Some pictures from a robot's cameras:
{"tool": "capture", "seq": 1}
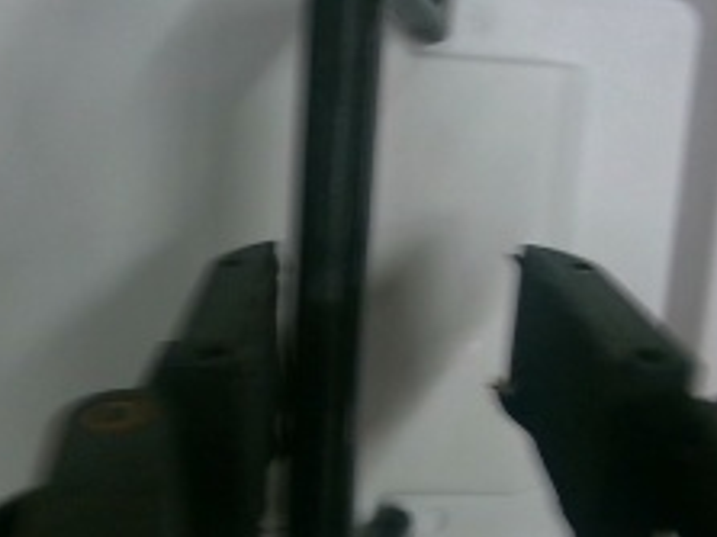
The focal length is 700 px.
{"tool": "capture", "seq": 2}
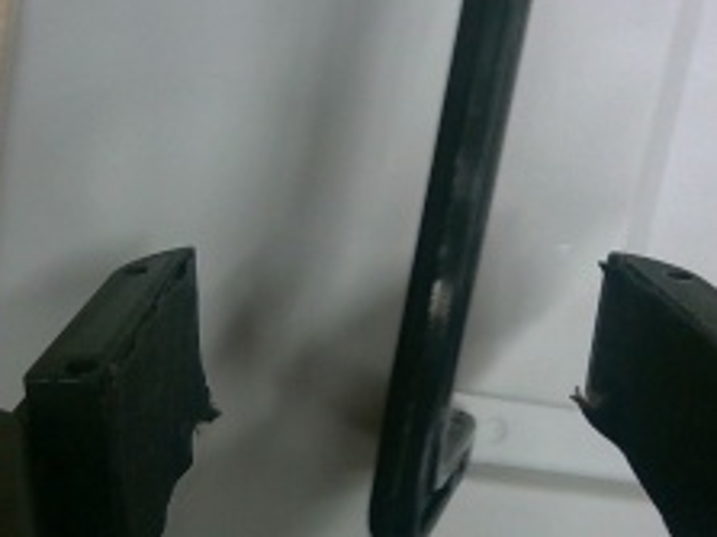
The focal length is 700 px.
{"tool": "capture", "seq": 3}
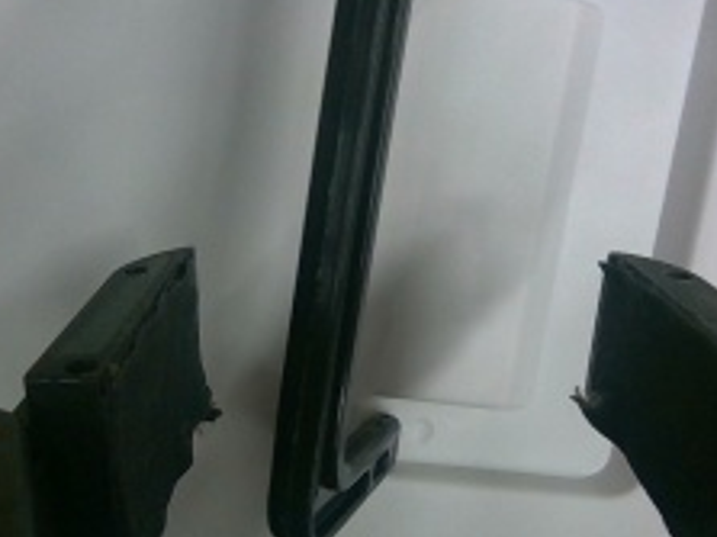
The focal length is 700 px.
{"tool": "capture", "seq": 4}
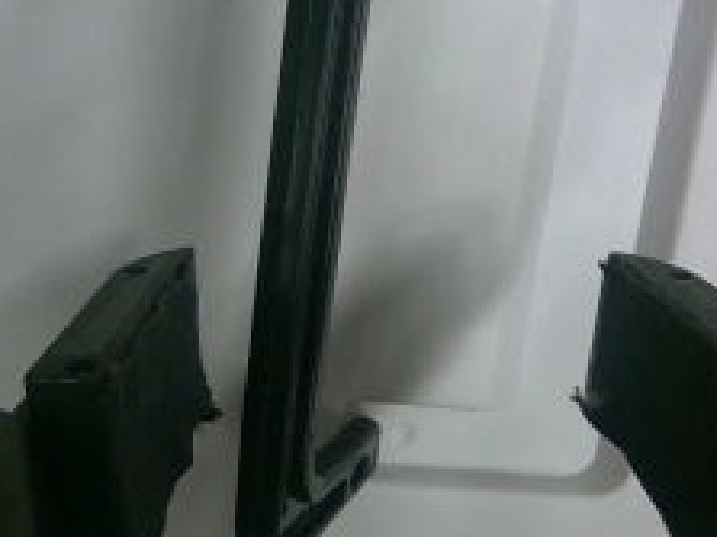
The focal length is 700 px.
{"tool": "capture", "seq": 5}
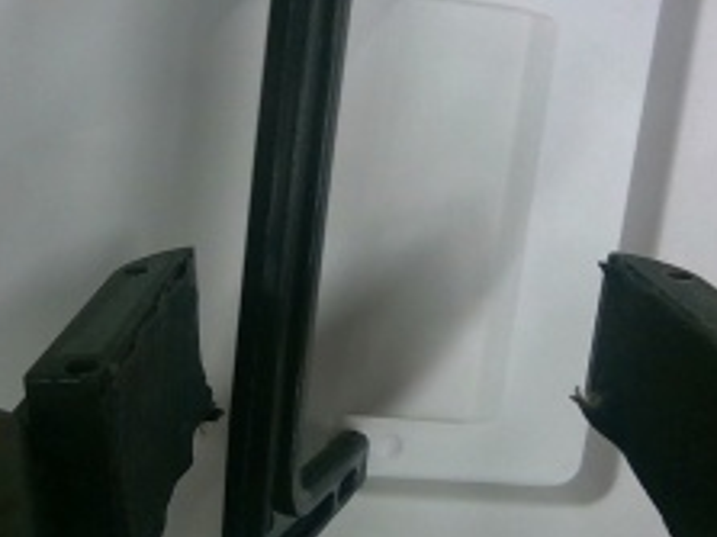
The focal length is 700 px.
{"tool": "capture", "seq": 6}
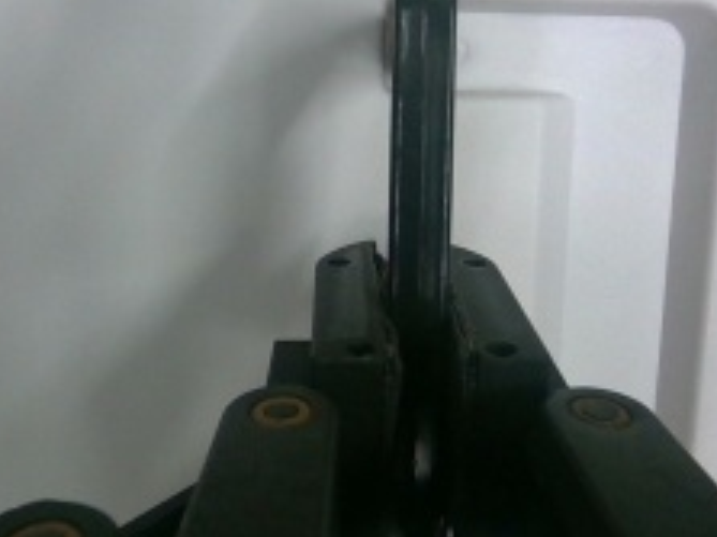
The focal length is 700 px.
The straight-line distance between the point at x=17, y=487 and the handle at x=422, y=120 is 102 millimeters.
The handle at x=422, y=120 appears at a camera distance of 81 millimeters.
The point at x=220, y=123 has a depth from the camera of 121 millimeters.
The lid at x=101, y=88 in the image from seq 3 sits 126 millimeters from the camera.
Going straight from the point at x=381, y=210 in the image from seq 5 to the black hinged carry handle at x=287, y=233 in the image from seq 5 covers 49 millimeters.
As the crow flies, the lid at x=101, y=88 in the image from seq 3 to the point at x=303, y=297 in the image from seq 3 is 65 millimeters.
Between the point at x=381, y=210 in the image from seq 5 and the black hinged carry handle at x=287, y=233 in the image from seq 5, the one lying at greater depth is the point at x=381, y=210 in the image from seq 5.
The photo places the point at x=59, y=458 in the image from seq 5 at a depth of 69 millimeters.
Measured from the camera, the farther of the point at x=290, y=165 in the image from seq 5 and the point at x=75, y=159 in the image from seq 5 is the point at x=75, y=159 in the image from seq 5.
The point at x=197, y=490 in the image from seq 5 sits 130 millimeters from the camera.
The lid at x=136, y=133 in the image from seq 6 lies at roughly 120 millimeters from the camera.
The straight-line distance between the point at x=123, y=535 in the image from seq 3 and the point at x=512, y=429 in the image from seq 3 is 92 millimeters.
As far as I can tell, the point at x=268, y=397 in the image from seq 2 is 130 millimeters from the camera.
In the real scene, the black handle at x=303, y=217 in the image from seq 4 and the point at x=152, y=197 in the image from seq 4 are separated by 52 millimeters, point to point.
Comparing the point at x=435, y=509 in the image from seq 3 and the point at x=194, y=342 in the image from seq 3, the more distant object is the point at x=435, y=509 in the image from seq 3.
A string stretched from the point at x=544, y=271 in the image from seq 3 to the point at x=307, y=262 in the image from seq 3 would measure 67 millimeters.
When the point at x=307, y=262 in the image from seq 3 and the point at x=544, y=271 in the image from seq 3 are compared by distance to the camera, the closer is the point at x=307, y=262 in the image from seq 3.
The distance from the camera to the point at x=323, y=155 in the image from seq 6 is 124 millimeters.
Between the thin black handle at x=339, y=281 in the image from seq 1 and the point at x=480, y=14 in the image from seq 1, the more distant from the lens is the point at x=480, y=14 in the image from seq 1.
